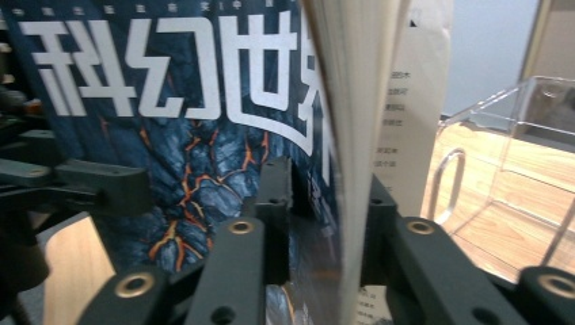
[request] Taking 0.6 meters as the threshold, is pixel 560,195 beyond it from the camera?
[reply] No
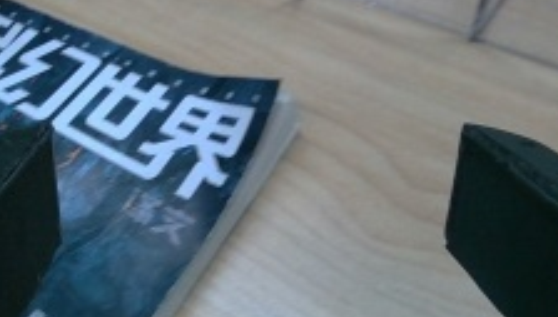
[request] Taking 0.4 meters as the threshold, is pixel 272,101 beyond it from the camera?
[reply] No
